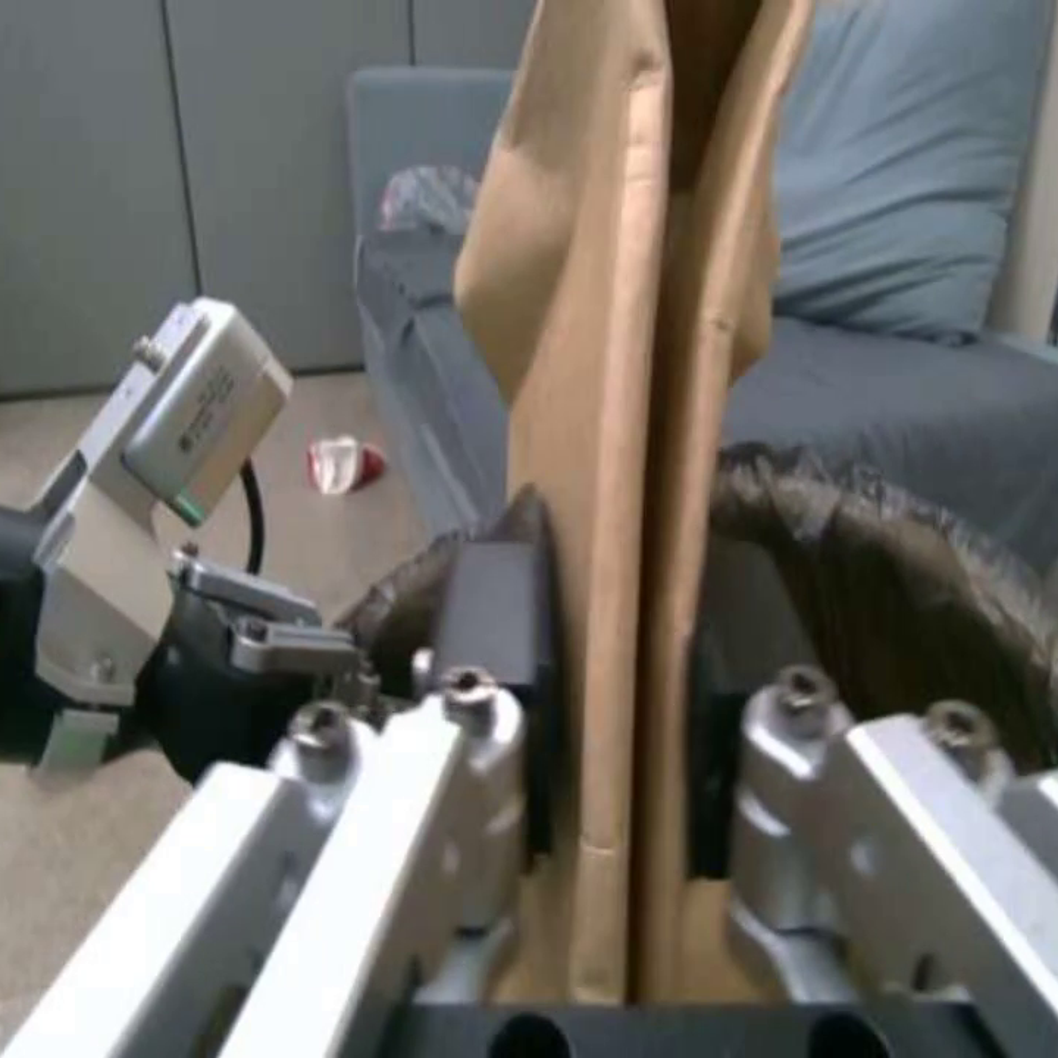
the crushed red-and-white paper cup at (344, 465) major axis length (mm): 137
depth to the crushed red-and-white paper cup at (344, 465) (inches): 49.9
